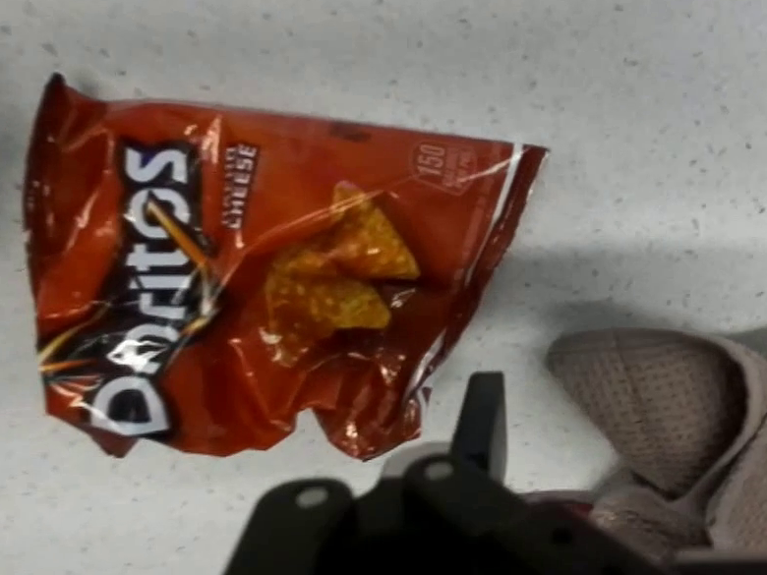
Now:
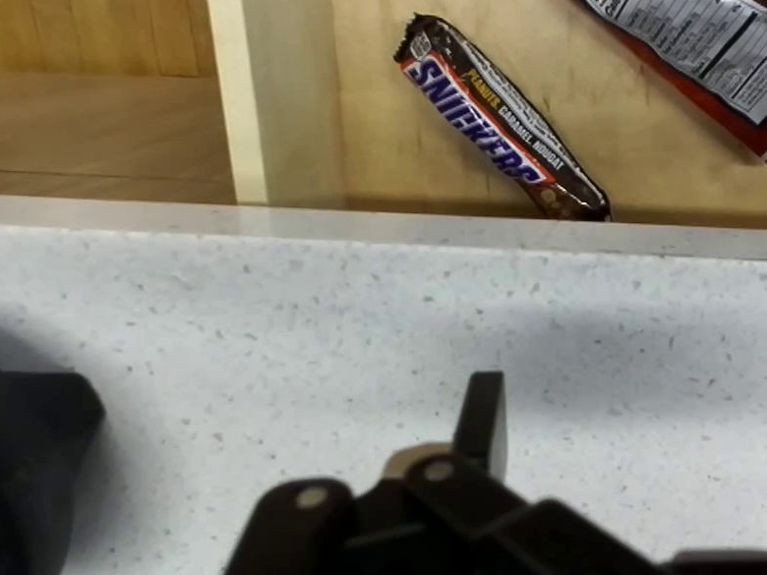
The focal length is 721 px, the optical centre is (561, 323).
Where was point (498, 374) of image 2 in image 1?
on the gripper
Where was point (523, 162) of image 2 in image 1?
out of view
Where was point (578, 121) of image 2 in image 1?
out of view
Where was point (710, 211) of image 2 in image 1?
out of view
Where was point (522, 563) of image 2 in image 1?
on the gripper
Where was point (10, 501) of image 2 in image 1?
out of view
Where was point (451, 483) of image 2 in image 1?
on the gripper
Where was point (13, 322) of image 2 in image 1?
out of view
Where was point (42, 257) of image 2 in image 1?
out of view
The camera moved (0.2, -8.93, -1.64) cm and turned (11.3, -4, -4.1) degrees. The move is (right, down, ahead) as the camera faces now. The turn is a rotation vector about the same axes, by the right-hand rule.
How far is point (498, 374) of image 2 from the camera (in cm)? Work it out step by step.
Same point in image 1: it moves with the camera, so can't triangulate
Depth by eye ≈ 15.3 cm
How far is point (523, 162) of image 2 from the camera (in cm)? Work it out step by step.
Same point in image 1: out of view, so can't triangulate
Depth by eye ≈ 33.0 cm
